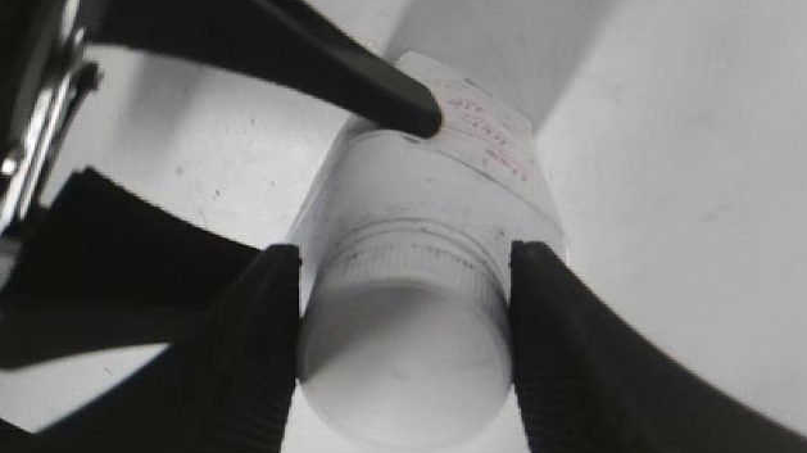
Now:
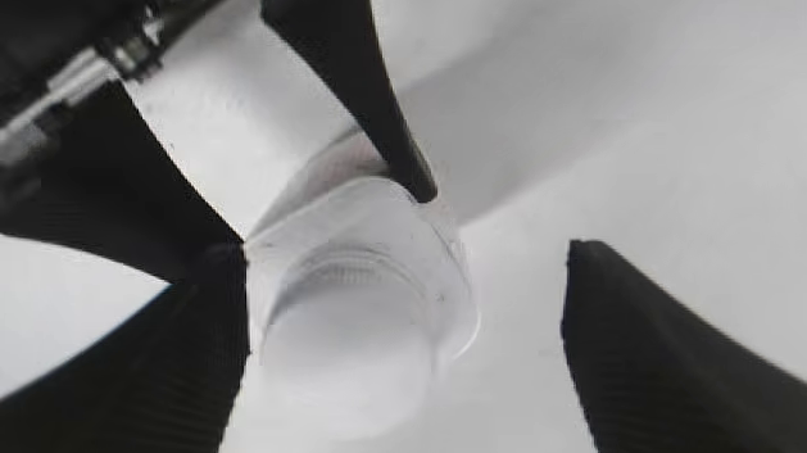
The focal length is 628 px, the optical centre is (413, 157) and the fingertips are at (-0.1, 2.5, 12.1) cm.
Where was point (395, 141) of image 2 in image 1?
[356, 90]
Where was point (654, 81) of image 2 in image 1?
out of view
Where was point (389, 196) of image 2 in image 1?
[386, 149]
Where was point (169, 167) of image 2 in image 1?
[176, 226]
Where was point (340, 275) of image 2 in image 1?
[357, 267]
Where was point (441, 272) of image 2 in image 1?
[484, 204]
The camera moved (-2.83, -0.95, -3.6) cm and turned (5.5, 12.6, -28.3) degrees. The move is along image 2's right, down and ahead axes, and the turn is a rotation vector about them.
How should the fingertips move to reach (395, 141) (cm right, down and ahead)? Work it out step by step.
In image 1: (356, 90)
Lens distortion: small
Corrected for the turn = (356, 90) rotated by (-5.5, -12.6, 28.3) degrees = (244, 93)
Parallax in x = 244 - 395 = -151 px
Pixels from centre = 244 - 413 = -169 px
Depth = (focal length * move right - pixels from centre * move ahead) / parallax = (628 * (-2.83) - (-169) * (-3.6)) / (-151) = (-1777.24 - 608.4) / (-151) = -2385.64 / (-151) = 15.8 cm
Right of the camera = (x - centre x) * depth / focal length = (395 - 413) * 15.8 / 628 = -0.5 cm
Down from the camera = (y - centre y) * depth / focal length = (141 - 157) * 15.8 / 628 = -0.4 cm
Offset = (right, down, depth) - fingertips = (-0.5, -0.4, 15.8) - (-0.1, 2.5, 12.1) = (-0.4, -2.9, 3.7) cm
Between the fingers? no
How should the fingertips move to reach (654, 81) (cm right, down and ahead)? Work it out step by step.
In image 1: out of view, so can't triangulate
Depth ≈ 24.3 cm
Right of the camera = (x - centre x) * depth / focal length = (654 - 413) * 24.3 / 628 = 9.3 cm
Down from the camera = (y - centre y) * depth / focal length = (81 - 157) * 24.3 / 628 = -2.9 cm
Offset = (right, down, depth) - fingertips = (9.3, -2.9, 24.3) - (-0.1, 2.5, 12.1) = (9.4, -5.4, 12.2) cm
Between the fingers? no
